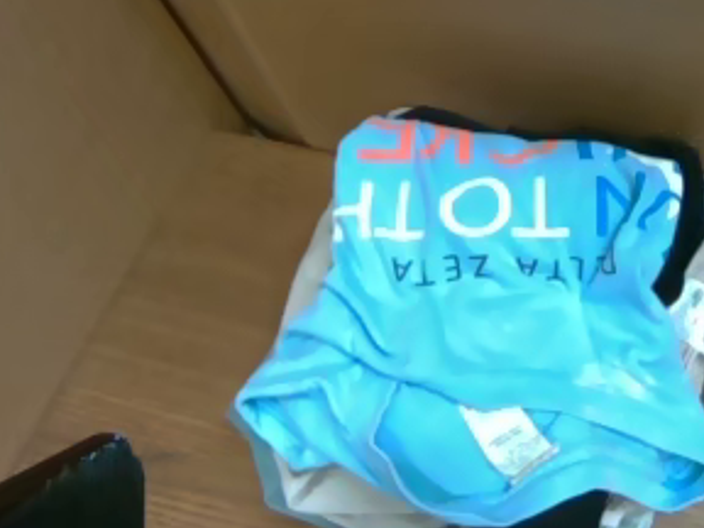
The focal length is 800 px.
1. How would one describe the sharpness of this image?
Somewhat soft and blurry.
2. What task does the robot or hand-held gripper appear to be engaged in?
Possibly handling or stacking folded clothing.
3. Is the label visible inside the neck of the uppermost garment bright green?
No, the label is white.
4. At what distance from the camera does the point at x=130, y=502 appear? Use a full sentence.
Along the camera's viewing axis, the point at x=130, y=502 is 10.5 centimeters out.
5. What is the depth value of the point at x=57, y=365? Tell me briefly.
The depth at the point at x=57, y=365 is 62.8 centimeters.
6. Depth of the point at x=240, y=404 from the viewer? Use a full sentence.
The distance from the camera to the point at x=240, y=404 is 44.9 centimeters.
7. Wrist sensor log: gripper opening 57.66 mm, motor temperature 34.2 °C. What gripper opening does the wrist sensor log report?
57.66 mm.
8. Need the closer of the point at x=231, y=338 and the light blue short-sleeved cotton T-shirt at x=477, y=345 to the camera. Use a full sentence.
Between the point at x=231, y=338 and the light blue short-sleeved cotton T-shirt at x=477, y=345, the one that comes first in depth is the light blue short-sleeved cotton T-shirt at x=477, y=345.
